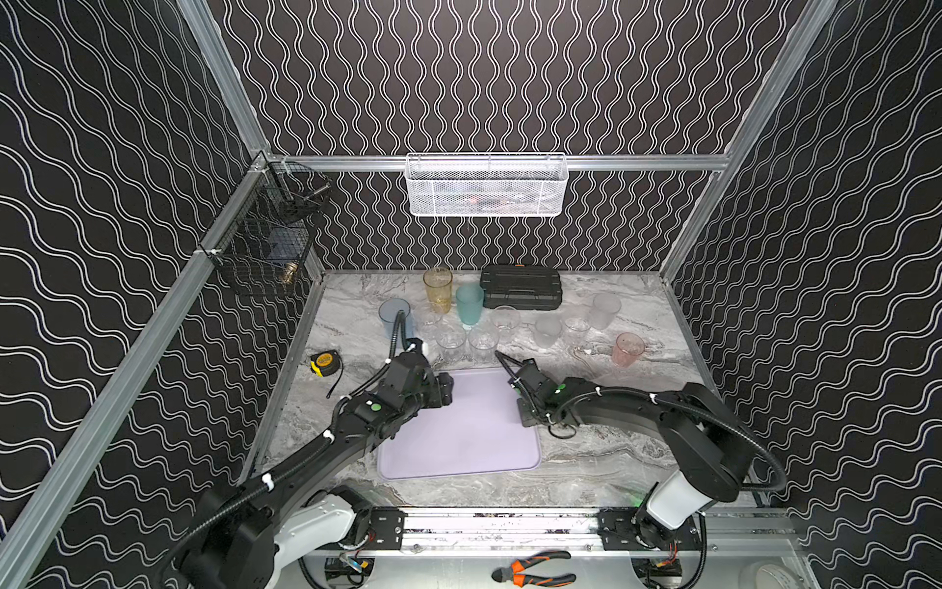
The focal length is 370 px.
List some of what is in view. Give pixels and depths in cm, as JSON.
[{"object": "white wire basket", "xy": [474, 185], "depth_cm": 61.5}, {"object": "black wire basket", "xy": [262, 240], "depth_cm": 95.2}, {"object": "orange handled pliers", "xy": [514, 573], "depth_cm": 70.1}, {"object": "yellow black tape measure", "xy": [324, 362], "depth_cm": 97.8}, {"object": "white round lid", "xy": [764, 575], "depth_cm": 71.4}]
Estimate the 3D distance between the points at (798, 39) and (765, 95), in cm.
10.5
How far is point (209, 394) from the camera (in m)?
0.760
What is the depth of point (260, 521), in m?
0.408
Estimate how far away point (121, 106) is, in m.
0.559
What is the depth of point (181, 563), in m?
0.419
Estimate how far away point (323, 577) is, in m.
0.700
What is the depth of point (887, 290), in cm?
57.3
